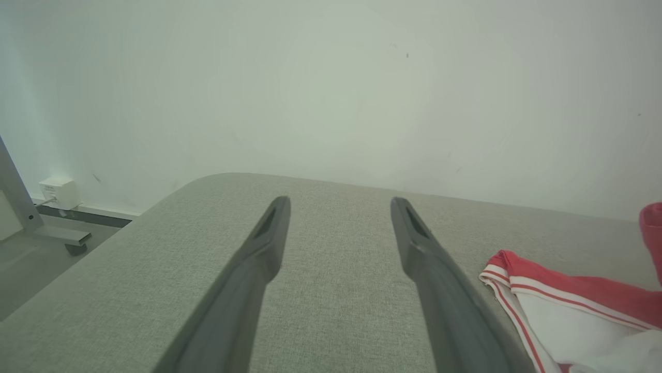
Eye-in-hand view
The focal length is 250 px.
1. Give me the depth of the small white box near [60, 190]. A rough figure will do.
77 centimeters
2. Is the spot at pixel [251, 261] further back in the scene than the spot at pixel [284, 223]? (Y/N)
N
3. Tell me the distance between the camera and the spot at pixel [307, 53]. A rough figure will do.
56 centimeters
4. Assess if the spot at pixel [572, 275] is at a larger distance from the camera than the spot at pixel [600, 129]. (Y/N)
N
